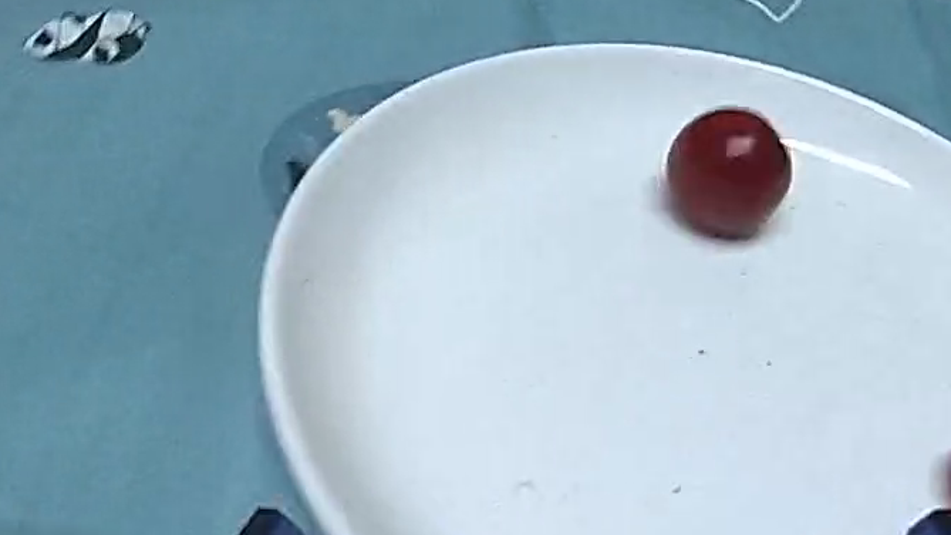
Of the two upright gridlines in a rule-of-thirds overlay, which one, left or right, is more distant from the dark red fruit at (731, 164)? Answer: left
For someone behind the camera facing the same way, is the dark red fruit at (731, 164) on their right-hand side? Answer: yes
